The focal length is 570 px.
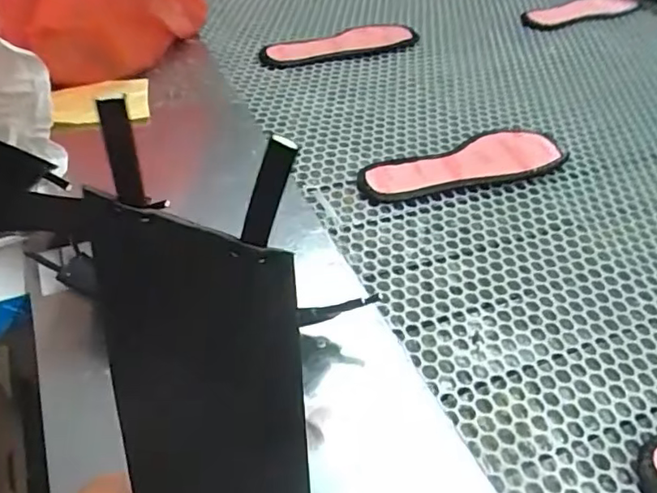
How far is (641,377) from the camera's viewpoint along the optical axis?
45.4 centimetres

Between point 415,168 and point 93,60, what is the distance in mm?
384

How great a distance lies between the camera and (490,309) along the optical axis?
0.494 m

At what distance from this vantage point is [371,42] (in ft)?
2.893

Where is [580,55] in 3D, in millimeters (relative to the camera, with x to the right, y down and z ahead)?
(399, -302, 905)

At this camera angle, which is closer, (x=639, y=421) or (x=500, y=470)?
(x=500, y=470)

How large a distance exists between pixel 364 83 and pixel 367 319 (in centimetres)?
43.6

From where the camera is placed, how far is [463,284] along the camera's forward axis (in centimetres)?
51.6

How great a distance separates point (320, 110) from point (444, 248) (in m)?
0.285

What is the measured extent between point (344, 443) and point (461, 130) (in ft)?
1.541

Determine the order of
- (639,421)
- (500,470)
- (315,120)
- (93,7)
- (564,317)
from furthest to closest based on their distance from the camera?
1. (315,120)
2. (93,7)
3. (564,317)
4. (639,421)
5. (500,470)

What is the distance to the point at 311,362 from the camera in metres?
0.410

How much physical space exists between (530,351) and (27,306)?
404 mm

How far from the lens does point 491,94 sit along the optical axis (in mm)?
787

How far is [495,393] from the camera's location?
1.415 feet

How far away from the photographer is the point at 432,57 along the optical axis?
86.5 cm

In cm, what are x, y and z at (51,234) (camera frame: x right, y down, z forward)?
(-21.8, -0.9, 45.1)

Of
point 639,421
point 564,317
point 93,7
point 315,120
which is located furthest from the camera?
point 315,120

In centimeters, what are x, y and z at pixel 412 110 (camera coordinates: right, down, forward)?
(11.0, -17.8, 75.1)

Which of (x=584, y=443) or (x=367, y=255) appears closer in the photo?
(x=584, y=443)

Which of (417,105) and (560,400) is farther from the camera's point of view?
(417,105)

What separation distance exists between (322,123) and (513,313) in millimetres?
349

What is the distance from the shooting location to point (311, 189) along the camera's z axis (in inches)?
23.82
